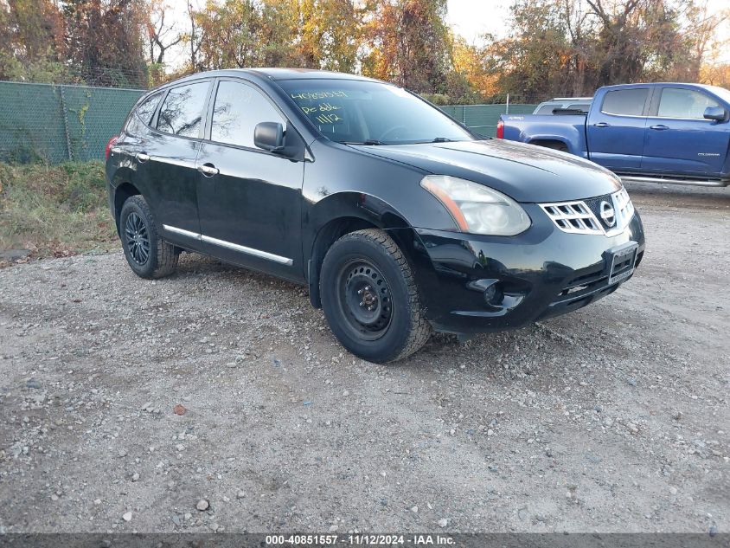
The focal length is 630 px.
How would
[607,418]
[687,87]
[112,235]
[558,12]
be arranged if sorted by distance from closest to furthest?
[607,418] → [112,235] → [687,87] → [558,12]

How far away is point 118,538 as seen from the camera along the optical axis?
2.39 meters

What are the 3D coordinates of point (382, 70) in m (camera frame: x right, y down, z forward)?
(0.76, -8.72, 27.23)

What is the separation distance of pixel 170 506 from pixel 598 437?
1.98 metres

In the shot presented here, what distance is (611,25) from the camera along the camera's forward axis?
1043 inches

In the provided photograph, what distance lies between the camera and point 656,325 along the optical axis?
4478 millimetres

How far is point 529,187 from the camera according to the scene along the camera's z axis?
3.46m

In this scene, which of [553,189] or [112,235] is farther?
[112,235]

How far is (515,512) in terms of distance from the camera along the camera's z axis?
2.52 meters

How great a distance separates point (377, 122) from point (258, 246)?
1.20 m

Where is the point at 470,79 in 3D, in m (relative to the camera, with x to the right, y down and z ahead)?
(4.97, -9.20, 30.03)

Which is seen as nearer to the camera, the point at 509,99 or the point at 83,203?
the point at 83,203

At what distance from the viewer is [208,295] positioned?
5253mm

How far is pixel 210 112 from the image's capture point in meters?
4.78

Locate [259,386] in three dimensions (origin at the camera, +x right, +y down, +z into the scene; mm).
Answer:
(-602, 639, 3607)

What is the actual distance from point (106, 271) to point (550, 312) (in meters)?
4.42

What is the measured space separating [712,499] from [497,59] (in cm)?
2872

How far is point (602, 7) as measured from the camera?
26.6m

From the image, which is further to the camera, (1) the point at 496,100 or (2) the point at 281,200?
(1) the point at 496,100

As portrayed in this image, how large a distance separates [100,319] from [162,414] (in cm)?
175

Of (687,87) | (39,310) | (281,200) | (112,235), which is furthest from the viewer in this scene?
(687,87)

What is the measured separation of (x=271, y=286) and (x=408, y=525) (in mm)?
3245

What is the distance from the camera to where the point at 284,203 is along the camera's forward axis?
411cm
